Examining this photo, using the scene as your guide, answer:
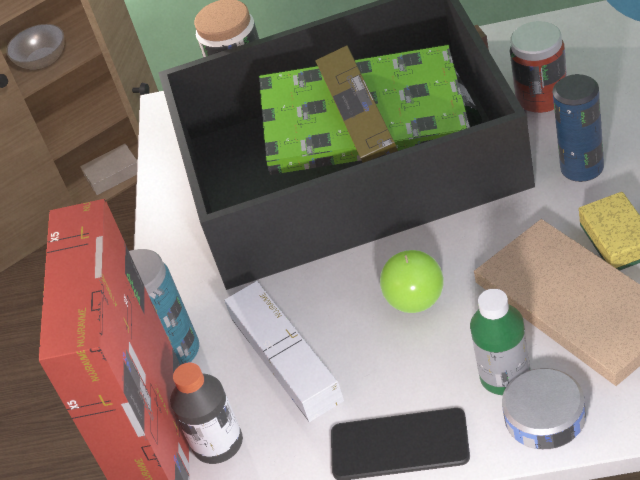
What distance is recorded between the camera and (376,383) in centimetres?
148.4

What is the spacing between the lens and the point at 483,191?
162.2cm

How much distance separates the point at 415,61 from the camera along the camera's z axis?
169.2 cm

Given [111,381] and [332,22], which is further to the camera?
[332,22]

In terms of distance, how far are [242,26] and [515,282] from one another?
52.2 cm

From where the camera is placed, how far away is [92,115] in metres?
2.888

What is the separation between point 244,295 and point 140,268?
149mm

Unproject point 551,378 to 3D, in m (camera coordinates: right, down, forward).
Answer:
(0.243, 0.145, 1.398)

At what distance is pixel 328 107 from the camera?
5.417 feet

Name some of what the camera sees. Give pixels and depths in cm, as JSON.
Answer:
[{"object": "box", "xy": [356, 105], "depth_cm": 160.8}, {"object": "phone", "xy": [399, 444], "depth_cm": 141.3}]

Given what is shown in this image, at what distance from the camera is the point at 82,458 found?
248.9 cm

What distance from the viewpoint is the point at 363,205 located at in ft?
5.207

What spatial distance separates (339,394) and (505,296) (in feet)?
0.738

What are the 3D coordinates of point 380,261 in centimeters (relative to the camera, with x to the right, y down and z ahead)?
(7.3, 2.6, 160.7)

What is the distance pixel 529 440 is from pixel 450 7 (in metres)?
0.633

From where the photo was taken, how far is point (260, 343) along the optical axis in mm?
1508

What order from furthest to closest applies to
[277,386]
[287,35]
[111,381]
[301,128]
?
[287,35] → [301,128] → [277,386] → [111,381]

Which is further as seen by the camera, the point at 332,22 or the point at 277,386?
the point at 332,22
